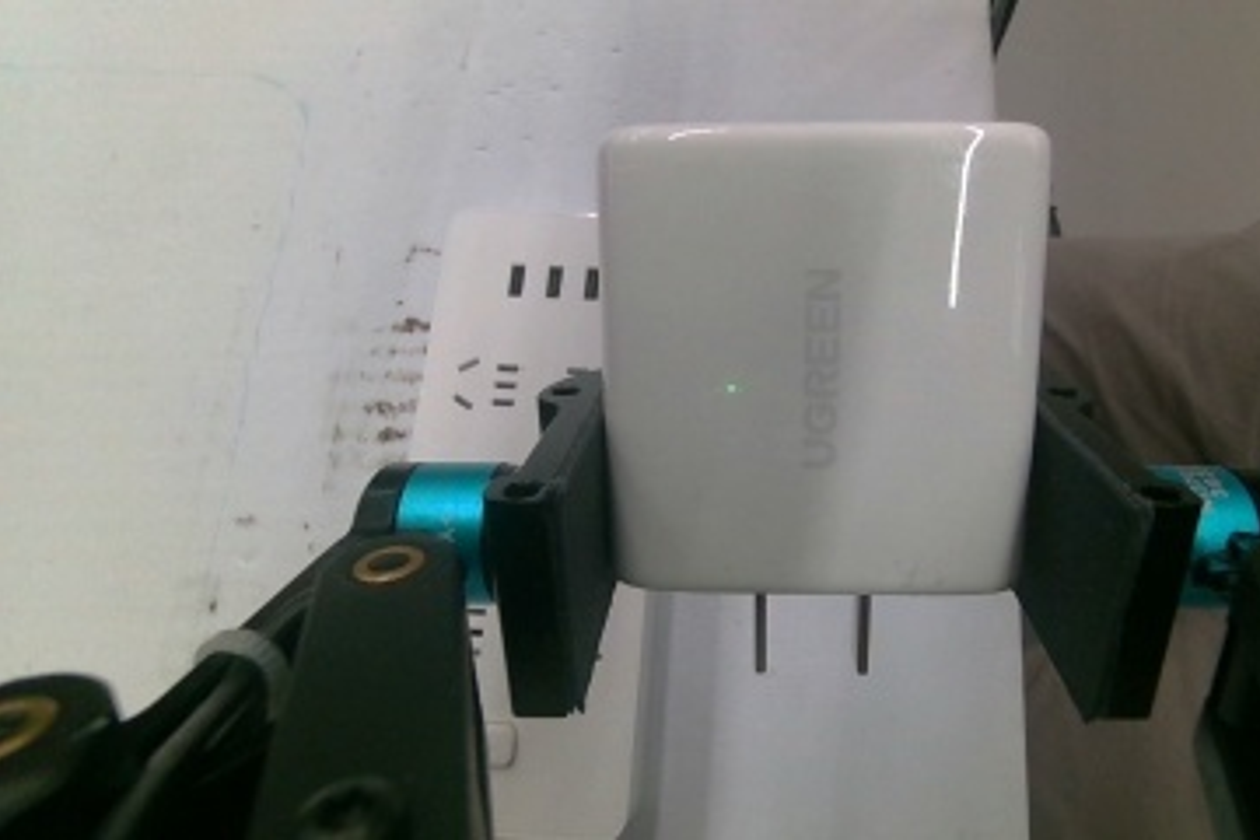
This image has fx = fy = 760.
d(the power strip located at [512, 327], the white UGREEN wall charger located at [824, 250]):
209 mm.
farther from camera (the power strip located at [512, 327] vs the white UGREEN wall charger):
The power strip.
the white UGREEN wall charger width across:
49 mm.
